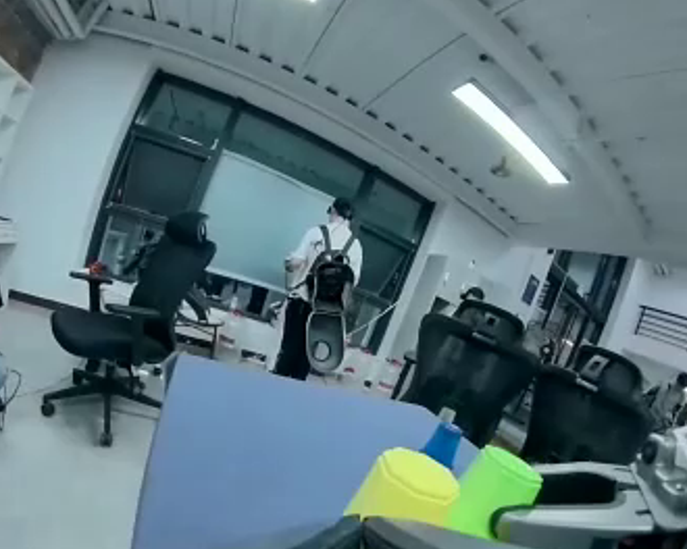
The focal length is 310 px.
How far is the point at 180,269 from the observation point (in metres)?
1.59

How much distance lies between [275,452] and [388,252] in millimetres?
3812

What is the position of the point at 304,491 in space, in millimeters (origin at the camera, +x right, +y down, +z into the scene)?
(-50, 258, 315)

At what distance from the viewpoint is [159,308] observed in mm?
1499

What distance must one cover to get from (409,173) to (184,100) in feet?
8.58

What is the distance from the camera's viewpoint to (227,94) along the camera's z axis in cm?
331.8

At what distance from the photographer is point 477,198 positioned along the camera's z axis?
395.7 centimetres

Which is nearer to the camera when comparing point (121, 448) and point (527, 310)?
point (121, 448)

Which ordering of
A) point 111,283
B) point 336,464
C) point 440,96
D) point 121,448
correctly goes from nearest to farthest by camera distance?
1. point 336,464
2. point 121,448
3. point 111,283
4. point 440,96

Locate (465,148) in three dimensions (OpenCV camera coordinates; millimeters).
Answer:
(1259, -1380, 3260)

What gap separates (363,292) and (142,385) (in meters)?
2.76

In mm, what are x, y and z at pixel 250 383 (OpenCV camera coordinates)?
(-193, 218, 602)

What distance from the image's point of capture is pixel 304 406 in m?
0.58

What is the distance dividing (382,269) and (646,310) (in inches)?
208.10

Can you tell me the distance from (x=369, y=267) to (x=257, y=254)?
1.39m

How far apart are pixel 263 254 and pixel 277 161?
1069 mm

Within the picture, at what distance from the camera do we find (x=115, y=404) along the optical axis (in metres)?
1.46

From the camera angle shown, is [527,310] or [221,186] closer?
[221,186]

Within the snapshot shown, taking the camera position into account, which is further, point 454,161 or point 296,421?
point 454,161

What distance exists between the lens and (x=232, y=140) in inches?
133.62

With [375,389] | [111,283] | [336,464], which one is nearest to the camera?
[336,464]

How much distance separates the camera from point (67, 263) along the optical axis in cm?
253.3

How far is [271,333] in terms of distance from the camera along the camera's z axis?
3.06 metres
